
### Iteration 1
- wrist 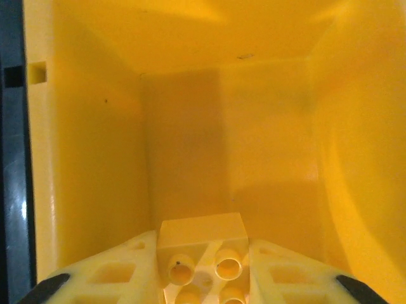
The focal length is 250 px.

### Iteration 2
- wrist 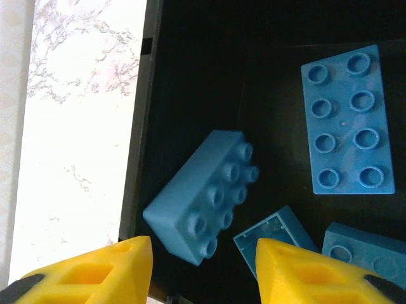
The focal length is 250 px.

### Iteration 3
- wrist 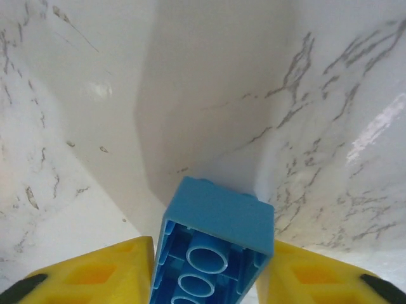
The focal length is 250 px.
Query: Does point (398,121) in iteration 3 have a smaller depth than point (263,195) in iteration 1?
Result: yes
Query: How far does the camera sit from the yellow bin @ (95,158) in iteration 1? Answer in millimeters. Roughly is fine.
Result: 96 mm
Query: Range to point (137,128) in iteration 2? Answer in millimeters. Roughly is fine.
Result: 107 mm
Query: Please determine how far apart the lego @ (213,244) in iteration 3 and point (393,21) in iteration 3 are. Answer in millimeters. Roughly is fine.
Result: 69 mm
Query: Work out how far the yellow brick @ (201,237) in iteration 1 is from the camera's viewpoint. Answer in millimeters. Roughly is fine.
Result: 80 mm
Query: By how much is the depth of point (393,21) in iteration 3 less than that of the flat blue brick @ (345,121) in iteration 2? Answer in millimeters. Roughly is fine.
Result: 57 mm
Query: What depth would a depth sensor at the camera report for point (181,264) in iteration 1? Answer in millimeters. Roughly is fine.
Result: 76 mm
